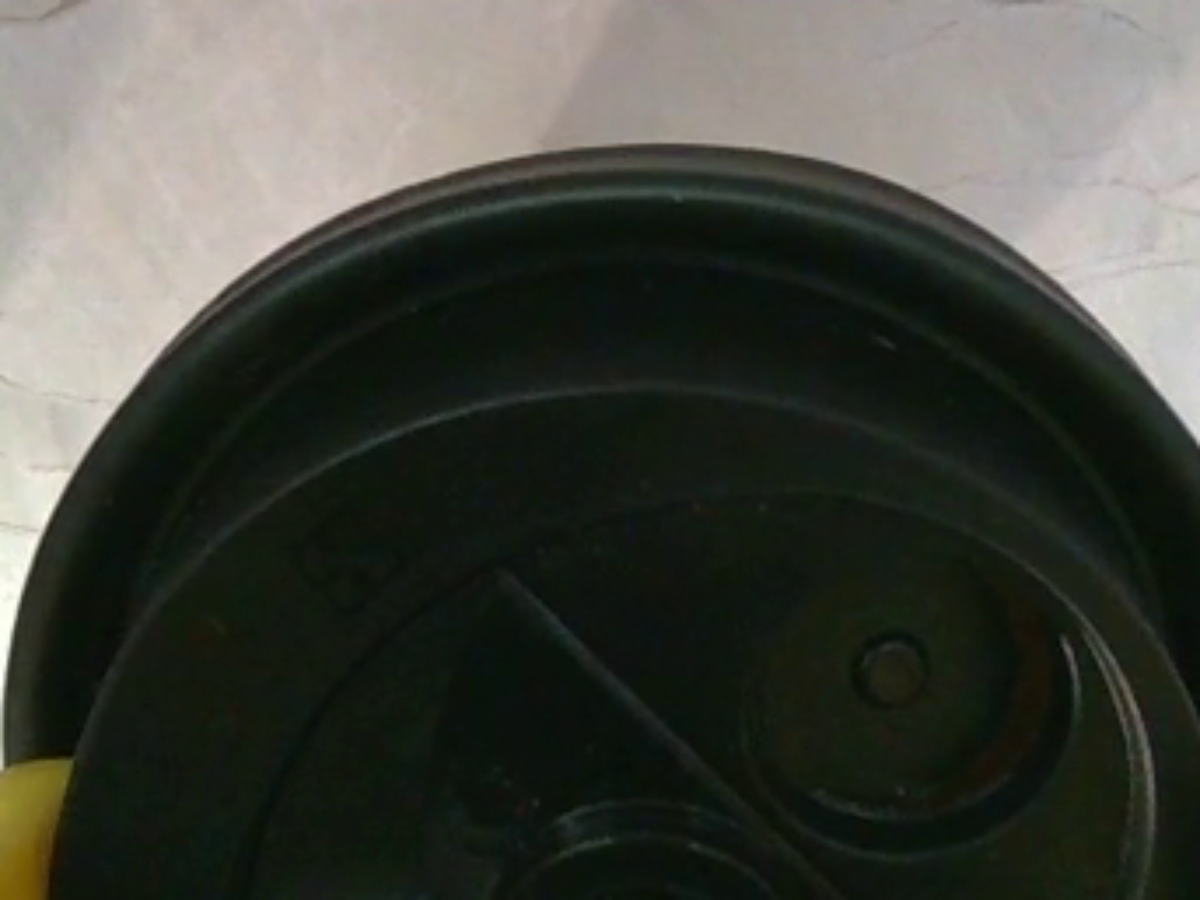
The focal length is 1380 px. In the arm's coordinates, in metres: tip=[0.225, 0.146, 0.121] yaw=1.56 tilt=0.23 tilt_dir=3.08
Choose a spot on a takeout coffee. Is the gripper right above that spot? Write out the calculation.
Takeout coffee: pixel (655, 663)
Going straight down, the gripper lands at: (642, 835)
Gap right in the picture: about 0.001 m
Gap up in the picture: about 0.018 m
Picture right, in the arm's axes = (cos(yaw), sin(yaw)) = (cos(1.56), sin(1.56)) = (0.011, 1.000)
Picture up, in the arm's axes = (-sin(yaw), cos(yaw)) = (-1.000, 0.011)
Move = gap right * picture right + gap up * picture up = 0.001 * (0.011, 1.000) + 0.018 * (-1.000, 0.011) = (-0.018, 0.001) m
Target = tip + move = (0.225, 0.146) + (-0.018, 0.001) = (0.207, 0.147) m
Length of the move = sqrt((-0.018)^2 + 0.001^2) = 0.018 m
Lined up (within 0.02 m)? 0.018 < 0.02, so yes
